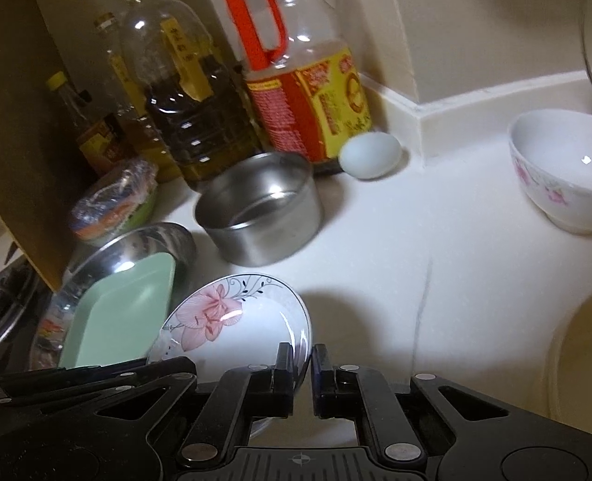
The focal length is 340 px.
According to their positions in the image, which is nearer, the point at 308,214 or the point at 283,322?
the point at 283,322

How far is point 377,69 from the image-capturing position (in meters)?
0.360

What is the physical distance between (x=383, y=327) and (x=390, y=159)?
0.174 m

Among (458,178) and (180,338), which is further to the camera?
(458,178)

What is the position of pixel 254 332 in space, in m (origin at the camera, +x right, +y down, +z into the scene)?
(-0.022, 0.047, 0.175)

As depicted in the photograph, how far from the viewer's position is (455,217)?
0.860ft

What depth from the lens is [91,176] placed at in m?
0.524

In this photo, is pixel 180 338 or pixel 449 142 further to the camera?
pixel 449 142

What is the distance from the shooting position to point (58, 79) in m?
0.401

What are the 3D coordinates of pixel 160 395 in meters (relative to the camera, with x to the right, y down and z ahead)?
(-0.036, 0.040, 0.080)

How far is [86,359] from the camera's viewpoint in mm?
282

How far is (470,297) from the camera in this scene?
20.6cm

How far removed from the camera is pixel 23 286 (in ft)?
1.446

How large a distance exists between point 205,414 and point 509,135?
0.259 meters

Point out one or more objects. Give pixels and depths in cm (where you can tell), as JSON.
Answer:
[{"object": "green square plate", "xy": [120, 319], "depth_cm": 30.7}, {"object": "large steel basin", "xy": [134, 245], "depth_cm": 35.4}, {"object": "small steel pot", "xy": [260, 208]}, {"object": "pink flower", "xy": [207, 317], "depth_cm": 18.4}, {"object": "egg", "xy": [371, 154], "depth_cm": 31.8}, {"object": "white floral bowl", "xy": [580, 180]}]

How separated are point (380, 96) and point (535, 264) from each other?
24.5cm

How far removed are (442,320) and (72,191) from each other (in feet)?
1.742

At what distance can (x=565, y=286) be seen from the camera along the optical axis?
18.2cm
